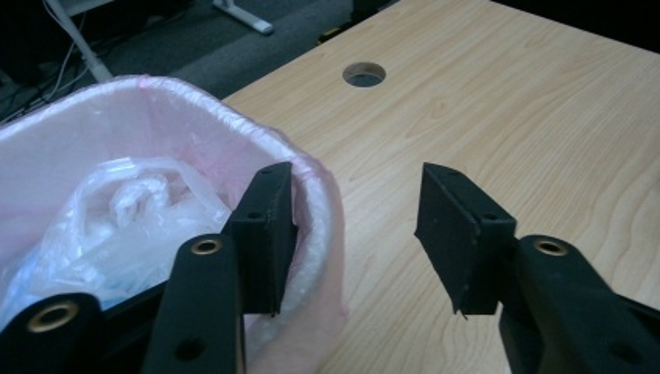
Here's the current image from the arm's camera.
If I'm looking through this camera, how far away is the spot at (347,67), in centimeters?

40.4 cm

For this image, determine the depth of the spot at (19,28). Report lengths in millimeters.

1477 mm

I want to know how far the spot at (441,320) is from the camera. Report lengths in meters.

0.223 m

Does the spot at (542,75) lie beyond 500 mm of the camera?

no

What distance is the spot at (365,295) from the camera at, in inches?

9.3 in

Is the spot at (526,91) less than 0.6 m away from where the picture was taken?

yes

